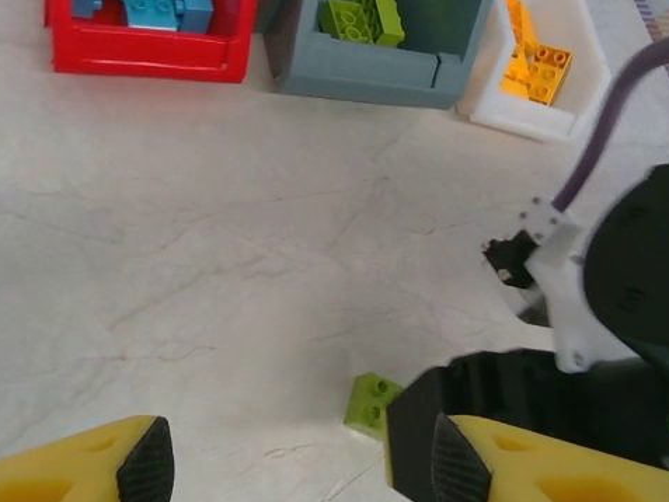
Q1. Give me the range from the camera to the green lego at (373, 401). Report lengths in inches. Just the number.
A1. 13.1

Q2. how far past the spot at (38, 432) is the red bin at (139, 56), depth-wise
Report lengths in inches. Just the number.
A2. 2.5

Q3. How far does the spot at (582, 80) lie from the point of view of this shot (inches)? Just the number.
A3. 19.8

